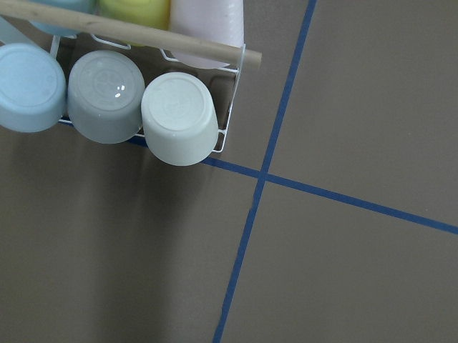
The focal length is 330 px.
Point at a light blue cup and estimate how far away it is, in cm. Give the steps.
Location: (32, 78)
Edge pixels: (32, 45), (32, 131)
Apparent span = 131 - 45 = 86 px
Actual span ≈ 7.1 cm
Distance from the camera = focal length · actual span / apparent span = 330 · 7.1 / 86 = 27.2 cm
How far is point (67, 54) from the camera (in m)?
0.407
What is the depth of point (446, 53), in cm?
44.1
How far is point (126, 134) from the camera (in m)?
0.295
